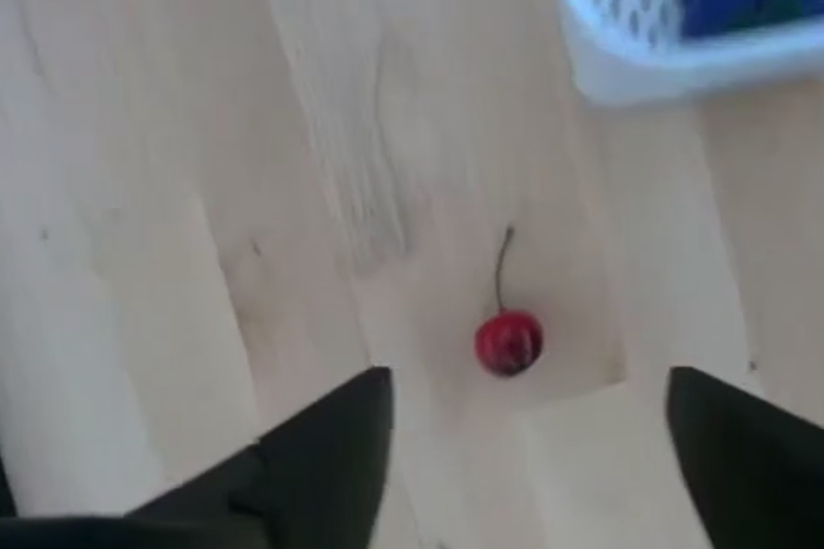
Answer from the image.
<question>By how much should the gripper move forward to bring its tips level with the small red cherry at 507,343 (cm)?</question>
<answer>9.5 cm</answer>
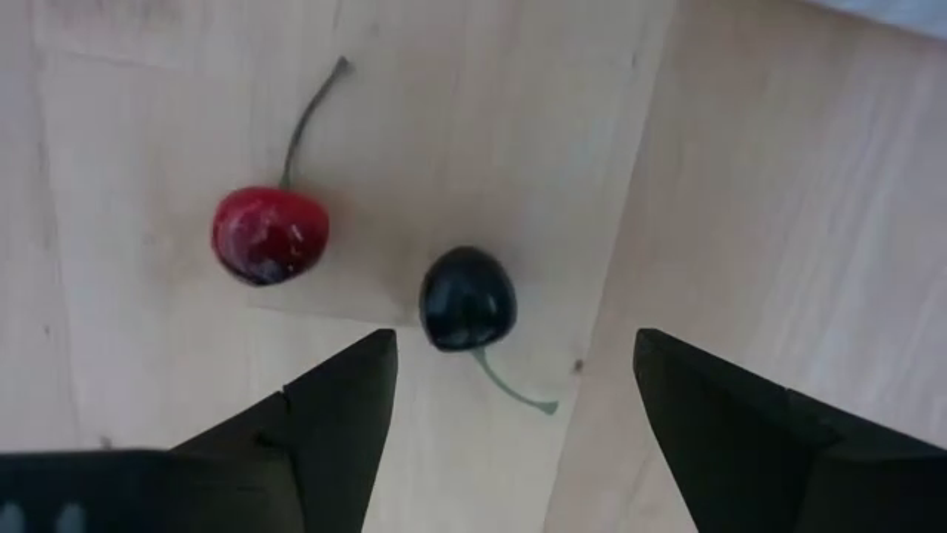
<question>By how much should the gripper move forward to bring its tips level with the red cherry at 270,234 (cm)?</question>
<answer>0.5 cm</answer>
